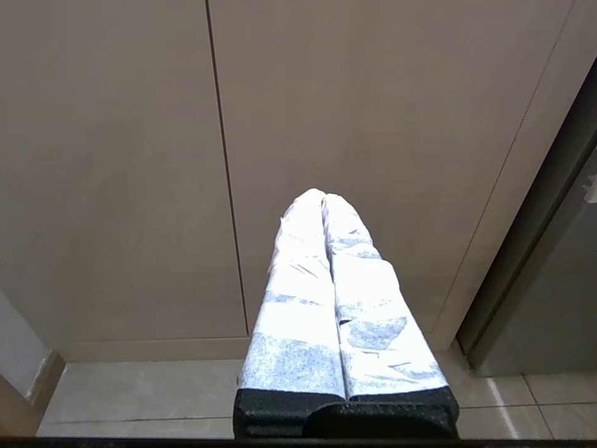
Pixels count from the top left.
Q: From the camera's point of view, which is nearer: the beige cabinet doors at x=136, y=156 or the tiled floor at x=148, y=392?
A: The beige cabinet doors is closer to the camera.
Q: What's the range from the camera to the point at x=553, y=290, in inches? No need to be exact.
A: Around 32 inches.
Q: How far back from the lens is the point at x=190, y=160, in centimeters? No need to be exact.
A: About 65 centimeters from the camera.
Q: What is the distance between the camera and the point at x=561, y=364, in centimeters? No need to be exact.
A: Somewhere near 104 centimeters.
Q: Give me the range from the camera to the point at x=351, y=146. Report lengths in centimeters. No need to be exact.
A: Roughly 66 centimeters from the viewpoint.
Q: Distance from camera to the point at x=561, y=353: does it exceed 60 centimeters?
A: Yep.
